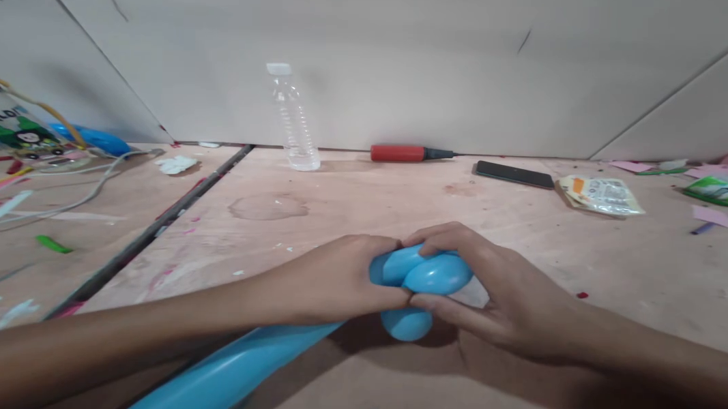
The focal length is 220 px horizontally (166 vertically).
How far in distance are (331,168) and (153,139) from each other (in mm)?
430

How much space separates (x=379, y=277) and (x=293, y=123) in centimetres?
36.7

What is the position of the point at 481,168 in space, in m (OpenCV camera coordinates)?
(0.280, -0.115, 0.506)

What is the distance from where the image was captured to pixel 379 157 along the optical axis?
50.4 cm

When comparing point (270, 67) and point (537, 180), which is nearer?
point (270, 67)

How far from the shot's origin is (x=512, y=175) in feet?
1.60

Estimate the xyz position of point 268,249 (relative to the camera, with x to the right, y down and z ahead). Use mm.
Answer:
(-123, 78, 296)

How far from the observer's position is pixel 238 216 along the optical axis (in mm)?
350

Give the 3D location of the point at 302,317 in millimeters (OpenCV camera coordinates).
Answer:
(-38, 94, 140)

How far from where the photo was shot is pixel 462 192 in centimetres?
42.2

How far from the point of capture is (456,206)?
0.38 metres

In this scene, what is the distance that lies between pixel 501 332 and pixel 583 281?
232 mm

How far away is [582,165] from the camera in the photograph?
0.56 m

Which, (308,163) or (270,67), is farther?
(308,163)

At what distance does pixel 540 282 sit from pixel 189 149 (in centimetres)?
68.8

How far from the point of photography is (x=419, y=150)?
495 mm

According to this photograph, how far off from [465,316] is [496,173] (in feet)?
1.53

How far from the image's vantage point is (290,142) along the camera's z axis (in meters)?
0.43

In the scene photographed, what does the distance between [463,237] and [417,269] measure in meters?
0.05

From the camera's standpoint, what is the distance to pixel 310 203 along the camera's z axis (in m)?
0.38
